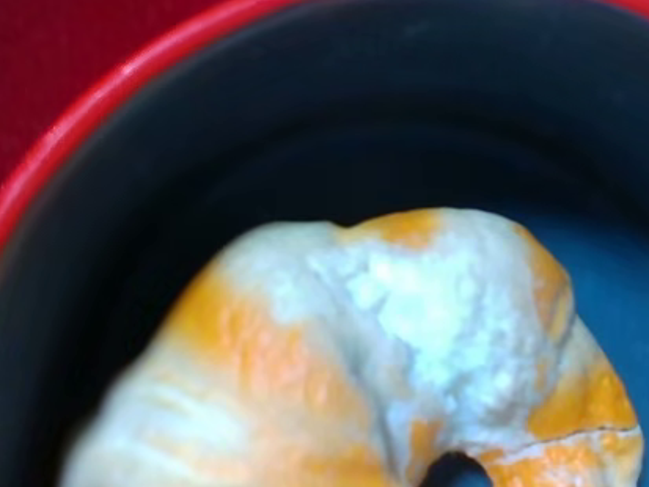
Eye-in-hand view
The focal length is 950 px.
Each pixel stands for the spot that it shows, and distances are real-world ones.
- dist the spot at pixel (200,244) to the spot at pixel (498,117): 63 millimetres
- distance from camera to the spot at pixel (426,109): 182 millimetres
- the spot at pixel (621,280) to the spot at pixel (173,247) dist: 90 millimetres
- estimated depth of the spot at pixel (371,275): 162 millimetres
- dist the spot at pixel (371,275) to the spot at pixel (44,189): 57 millimetres
